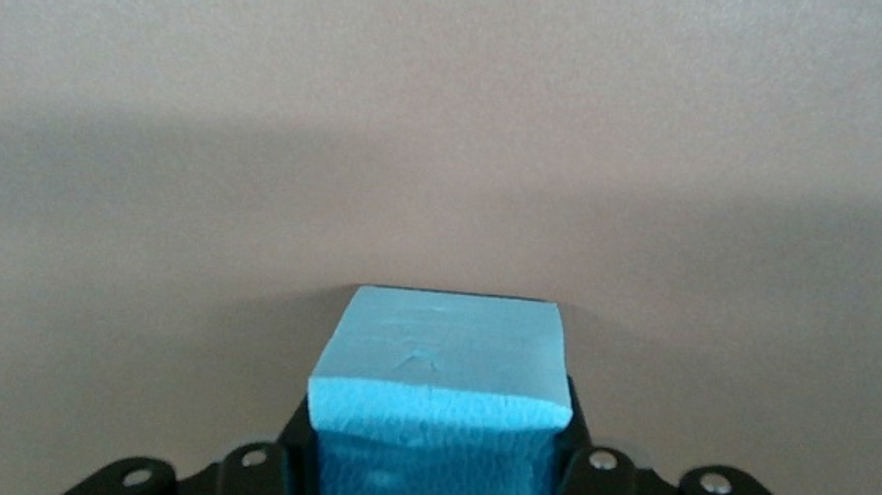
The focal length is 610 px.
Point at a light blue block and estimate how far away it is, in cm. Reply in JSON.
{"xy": [441, 407], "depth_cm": 12.6}
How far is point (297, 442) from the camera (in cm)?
12.4
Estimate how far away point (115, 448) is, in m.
0.194
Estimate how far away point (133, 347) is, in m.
0.187
